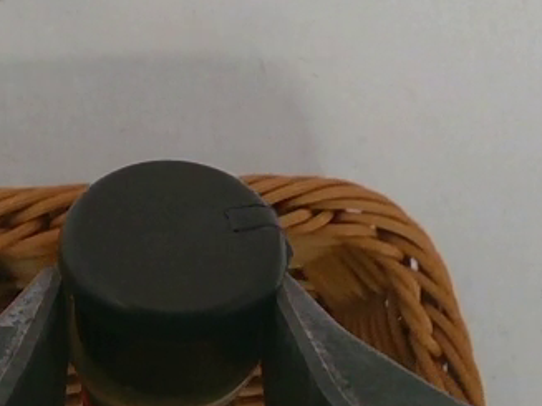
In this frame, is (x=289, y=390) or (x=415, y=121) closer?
(x=289, y=390)

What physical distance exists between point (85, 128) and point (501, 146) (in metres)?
0.153

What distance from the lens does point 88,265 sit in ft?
0.387

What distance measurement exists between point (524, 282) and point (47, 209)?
0.578 feet

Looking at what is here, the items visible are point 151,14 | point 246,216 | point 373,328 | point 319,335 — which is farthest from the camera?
point 151,14

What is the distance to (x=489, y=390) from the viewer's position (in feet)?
0.836

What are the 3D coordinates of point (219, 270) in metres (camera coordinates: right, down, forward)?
(-0.009, 0.011, 0.121)

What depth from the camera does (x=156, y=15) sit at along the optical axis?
0.254 meters

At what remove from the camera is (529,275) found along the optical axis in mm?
269

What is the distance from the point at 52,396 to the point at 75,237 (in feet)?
0.089

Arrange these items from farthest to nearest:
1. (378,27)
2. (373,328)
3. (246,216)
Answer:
(378,27)
(373,328)
(246,216)

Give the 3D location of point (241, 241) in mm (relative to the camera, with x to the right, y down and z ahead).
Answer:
(-6, 7, 126)

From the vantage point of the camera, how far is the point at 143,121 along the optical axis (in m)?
0.244

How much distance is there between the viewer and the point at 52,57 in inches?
9.47

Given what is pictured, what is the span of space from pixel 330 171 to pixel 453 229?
4.9 centimetres

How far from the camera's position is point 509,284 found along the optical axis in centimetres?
26.6

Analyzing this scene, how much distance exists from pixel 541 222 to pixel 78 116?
0.561 feet

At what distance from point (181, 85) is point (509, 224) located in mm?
129

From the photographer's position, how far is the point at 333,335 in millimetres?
108

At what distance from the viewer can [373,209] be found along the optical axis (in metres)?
0.190

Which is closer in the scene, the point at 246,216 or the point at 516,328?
the point at 246,216

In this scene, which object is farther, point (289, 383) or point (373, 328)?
point (373, 328)

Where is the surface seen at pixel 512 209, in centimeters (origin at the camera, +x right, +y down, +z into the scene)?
(8.6, 0.2, 27.3)
